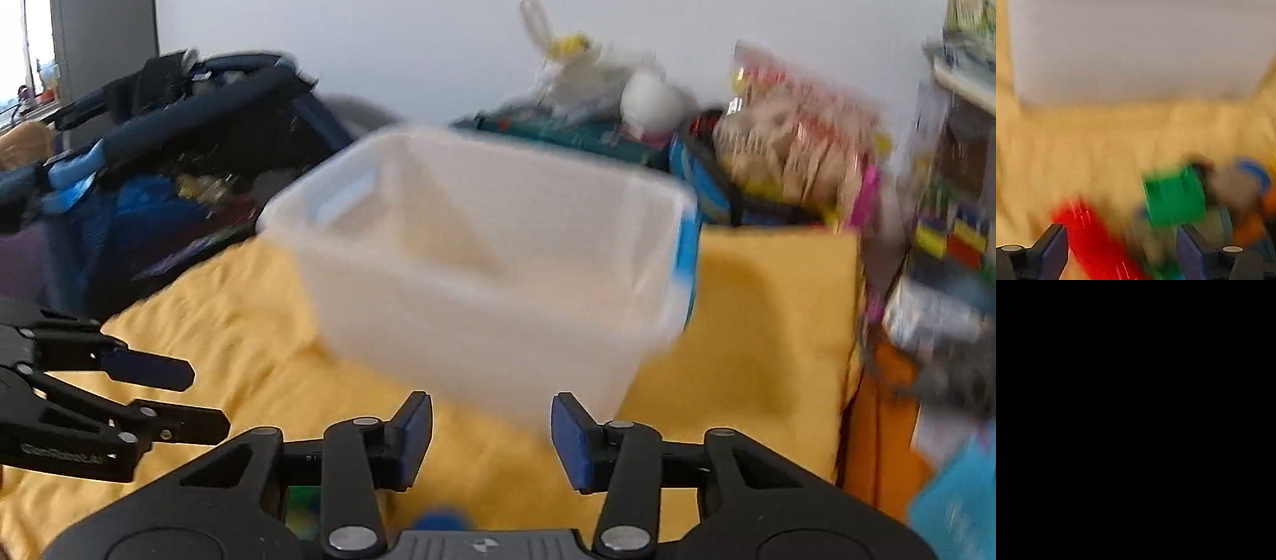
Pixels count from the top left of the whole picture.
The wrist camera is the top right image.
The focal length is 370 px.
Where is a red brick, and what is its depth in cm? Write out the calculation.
Location: (1102, 258)
Endpoints: (1080, 268), (1123, 238)
Apparent span = √((1123 − 1080)² + (268 − 238)²) = 52 px
Real span ≈ 2.9 cm
Distance = focal length × real span / apparent span = 370 × 2.9 / 52 = 20.6 cm
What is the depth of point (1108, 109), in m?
0.287
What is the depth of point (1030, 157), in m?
0.251
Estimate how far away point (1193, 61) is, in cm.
28.7
